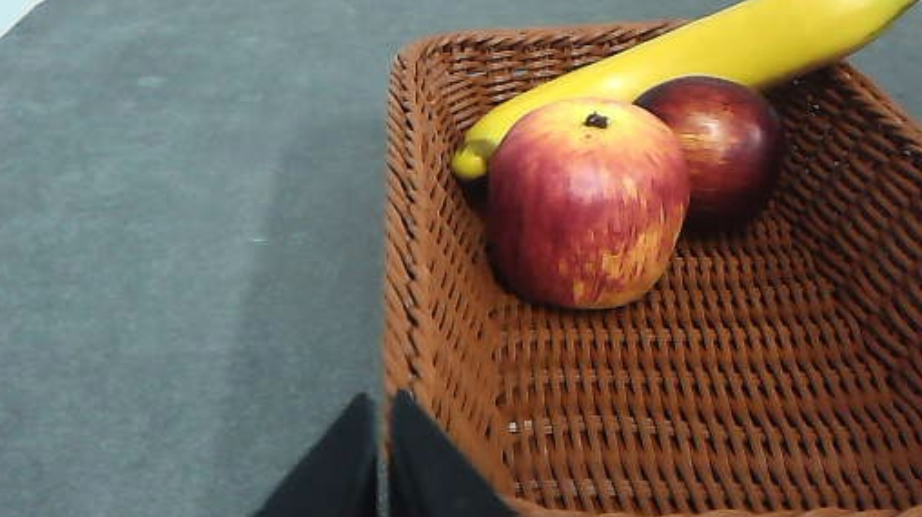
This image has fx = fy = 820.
Prompt: Looking at the gripper camera image, is the dark red apple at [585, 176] wider than 3.8 centimetres?
Response: Yes

Prompt: When the banana is moved to the dark red apple, does it go right or left in the photo?
Response: Left

Prompt: Direction check: does moving the wicker basket at [730, 436] to the dark red apple mean going left or right in the image?
Response: Left

Prompt: Toward the dark red apple in the image: is the banana moved up or down?
Response: Down

Prompt: Given the dark red apple, is the wicker basket at [730, 436] down or up from it in the picture?
Response: Down

